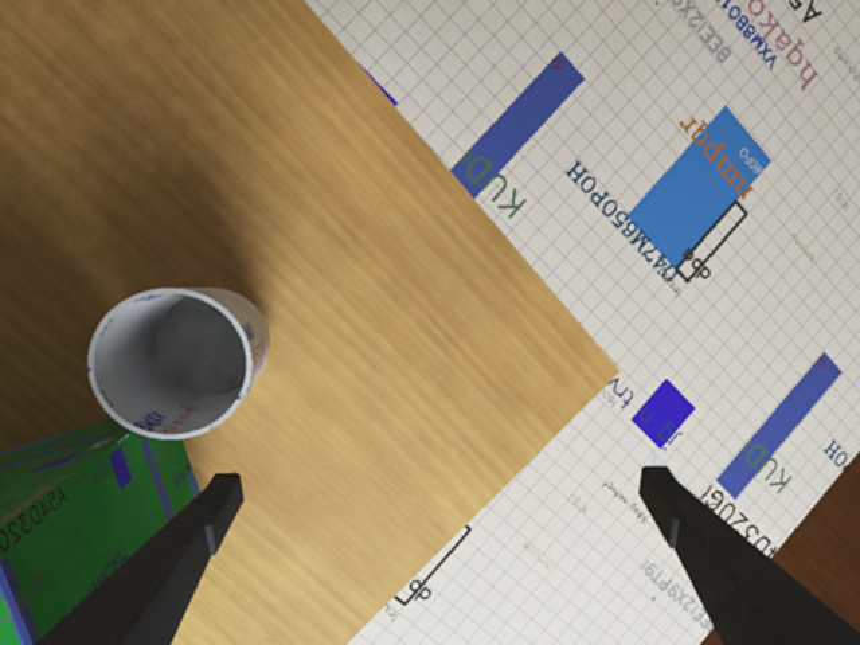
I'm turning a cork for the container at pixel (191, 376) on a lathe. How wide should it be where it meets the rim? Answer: approx. 44mm
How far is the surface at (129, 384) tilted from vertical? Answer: approx. 1 deg
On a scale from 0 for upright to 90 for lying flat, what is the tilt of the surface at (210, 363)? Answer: approx. 90 deg
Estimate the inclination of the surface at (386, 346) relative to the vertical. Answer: approx. 90 deg
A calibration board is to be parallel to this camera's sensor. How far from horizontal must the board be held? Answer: approx. 11 deg
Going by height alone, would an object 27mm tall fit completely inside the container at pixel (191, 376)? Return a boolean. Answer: true
